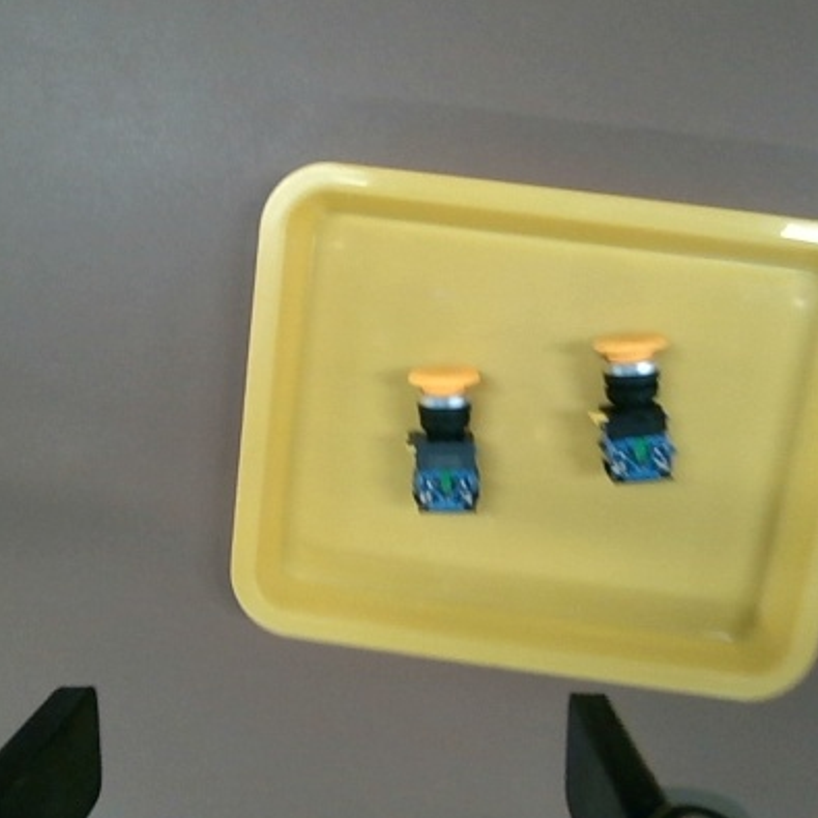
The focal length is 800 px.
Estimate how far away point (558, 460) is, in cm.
46.5
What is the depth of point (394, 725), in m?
0.503
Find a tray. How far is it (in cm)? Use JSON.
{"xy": [348, 543], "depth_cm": 48.3}
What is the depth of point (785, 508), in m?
0.456
